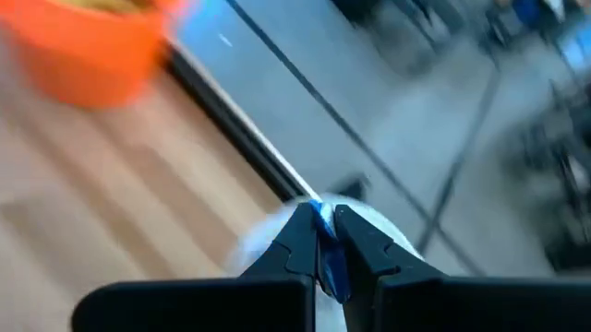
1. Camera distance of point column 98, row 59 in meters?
0.2 meters.
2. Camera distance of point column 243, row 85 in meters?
1.6 meters.
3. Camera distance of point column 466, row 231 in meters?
2.0 meters.
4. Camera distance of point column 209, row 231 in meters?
0.3 meters.
